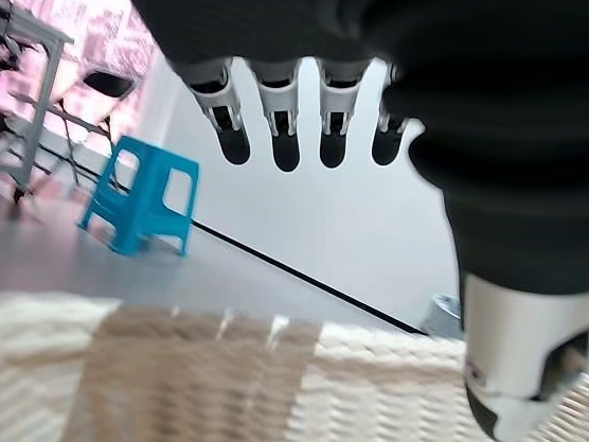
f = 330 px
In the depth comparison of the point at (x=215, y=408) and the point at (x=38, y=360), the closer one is the point at (x=38, y=360).
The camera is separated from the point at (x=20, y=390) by 11.8 cm.
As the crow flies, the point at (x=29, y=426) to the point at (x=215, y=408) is 7.0 cm.
